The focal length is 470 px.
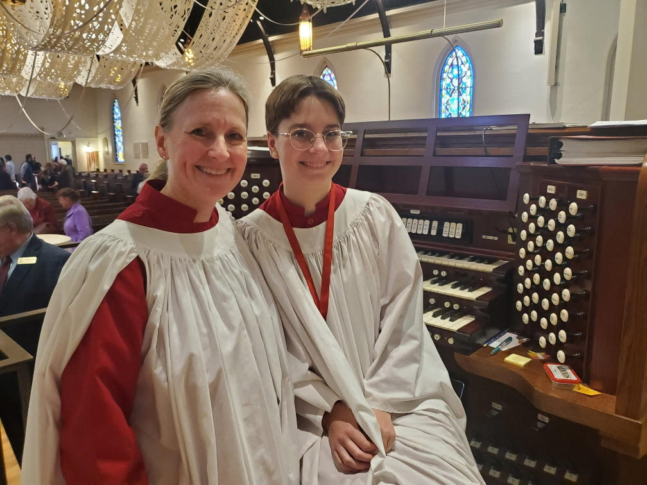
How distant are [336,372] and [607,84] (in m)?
6.82

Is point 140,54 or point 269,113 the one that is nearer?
point 269,113

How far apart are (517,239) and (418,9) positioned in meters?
6.98

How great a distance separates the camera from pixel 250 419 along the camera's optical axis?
1259mm

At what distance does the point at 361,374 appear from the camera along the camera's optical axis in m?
1.61

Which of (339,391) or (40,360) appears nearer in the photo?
(40,360)

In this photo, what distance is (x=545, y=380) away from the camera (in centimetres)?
201

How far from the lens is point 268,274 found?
154 cm

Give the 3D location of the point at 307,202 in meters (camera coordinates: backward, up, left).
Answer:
(-1.69, 0.15, 0.06)

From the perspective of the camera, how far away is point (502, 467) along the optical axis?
2479 millimetres

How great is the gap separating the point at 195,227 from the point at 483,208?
1.84 meters

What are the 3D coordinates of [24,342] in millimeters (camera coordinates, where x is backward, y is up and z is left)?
(-3139, -671, 2012)

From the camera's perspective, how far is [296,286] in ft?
5.00

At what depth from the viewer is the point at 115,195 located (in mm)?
9867

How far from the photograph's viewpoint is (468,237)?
2918 millimetres

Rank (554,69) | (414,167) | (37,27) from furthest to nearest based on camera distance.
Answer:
(554,69) > (414,167) > (37,27)

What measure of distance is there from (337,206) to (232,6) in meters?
1.19

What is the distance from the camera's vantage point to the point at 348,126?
3512mm

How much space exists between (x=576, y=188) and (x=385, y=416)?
4.21 feet

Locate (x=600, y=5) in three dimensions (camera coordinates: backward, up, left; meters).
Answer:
(-6.24, 3.17, -3.70)

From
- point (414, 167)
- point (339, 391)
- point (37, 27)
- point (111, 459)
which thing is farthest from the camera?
point (414, 167)

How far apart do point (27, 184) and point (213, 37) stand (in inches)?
492
